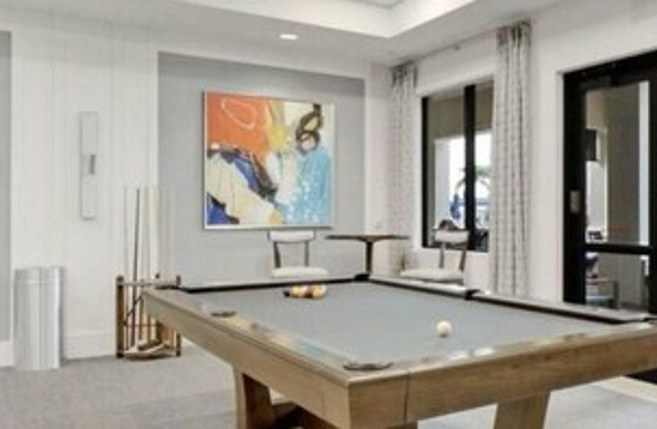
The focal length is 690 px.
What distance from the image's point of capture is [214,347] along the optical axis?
2.78 metres

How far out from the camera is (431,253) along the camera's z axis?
7009mm

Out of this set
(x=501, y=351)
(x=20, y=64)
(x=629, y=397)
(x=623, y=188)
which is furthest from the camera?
(x=20, y=64)

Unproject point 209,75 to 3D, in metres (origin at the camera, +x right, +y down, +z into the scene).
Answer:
(-1.10, -1.35, 7.09)

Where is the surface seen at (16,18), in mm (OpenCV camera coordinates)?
(-2498, -1611, 6334)

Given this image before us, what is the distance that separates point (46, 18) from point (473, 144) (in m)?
3.91

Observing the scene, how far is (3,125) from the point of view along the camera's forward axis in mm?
6345

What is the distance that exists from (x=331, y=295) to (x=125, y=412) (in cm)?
156

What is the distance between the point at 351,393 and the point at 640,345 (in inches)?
42.3

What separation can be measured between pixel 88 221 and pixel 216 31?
2066 mm

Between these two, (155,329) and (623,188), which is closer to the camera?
(623,188)

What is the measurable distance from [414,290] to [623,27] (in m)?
2.56

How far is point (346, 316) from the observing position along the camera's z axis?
3092mm

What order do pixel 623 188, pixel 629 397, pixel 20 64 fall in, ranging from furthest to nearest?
1. pixel 20 64
2. pixel 623 188
3. pixel 629 397

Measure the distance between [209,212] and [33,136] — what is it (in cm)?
157

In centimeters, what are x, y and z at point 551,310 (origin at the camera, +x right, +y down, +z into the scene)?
(97, 42, 286)

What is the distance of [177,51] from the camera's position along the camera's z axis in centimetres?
688

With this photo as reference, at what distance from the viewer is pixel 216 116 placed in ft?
23.1

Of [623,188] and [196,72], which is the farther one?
[196,72]

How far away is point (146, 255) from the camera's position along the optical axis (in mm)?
6684

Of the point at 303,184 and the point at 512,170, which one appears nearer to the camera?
the point at 512,170

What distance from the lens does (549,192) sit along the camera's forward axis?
5.45 m

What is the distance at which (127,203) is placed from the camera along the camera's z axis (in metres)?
6.65
